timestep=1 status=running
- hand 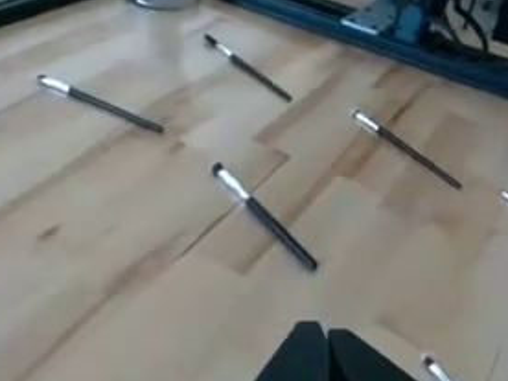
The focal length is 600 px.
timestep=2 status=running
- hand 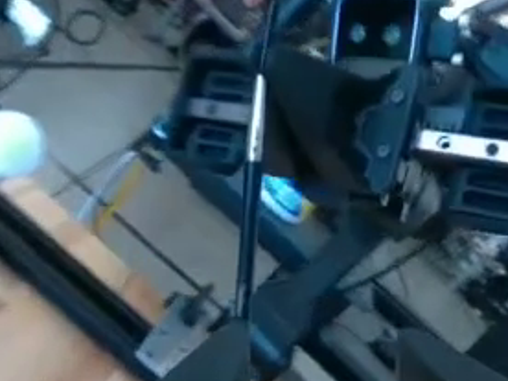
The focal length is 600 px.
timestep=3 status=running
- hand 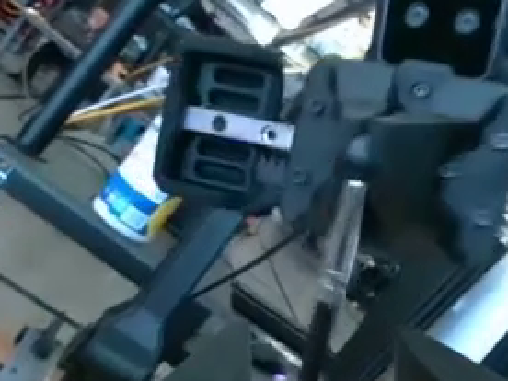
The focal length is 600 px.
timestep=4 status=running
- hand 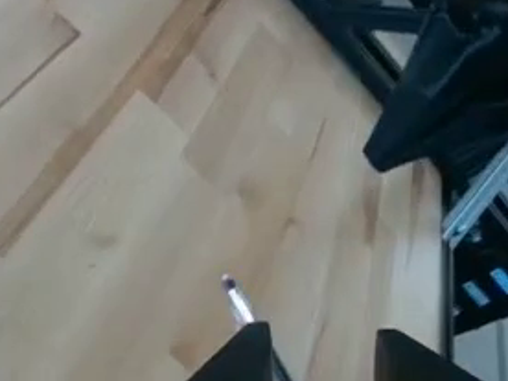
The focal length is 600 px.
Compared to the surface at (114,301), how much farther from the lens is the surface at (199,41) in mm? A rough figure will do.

167 millimeters

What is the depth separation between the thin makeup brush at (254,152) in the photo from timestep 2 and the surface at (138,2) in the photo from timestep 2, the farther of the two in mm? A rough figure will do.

5214 millimeters

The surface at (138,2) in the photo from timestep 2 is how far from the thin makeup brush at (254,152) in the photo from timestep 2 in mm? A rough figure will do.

5553 millimeters

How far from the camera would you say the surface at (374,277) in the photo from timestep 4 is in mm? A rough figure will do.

467 millimeters

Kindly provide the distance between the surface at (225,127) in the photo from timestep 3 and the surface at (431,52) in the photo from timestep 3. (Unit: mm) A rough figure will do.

83 millimeters

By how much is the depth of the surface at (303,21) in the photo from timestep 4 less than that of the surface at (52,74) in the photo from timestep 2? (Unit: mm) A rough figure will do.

3256 millimeters

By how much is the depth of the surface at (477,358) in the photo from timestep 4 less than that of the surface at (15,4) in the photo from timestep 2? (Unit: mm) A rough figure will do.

570 millimeters

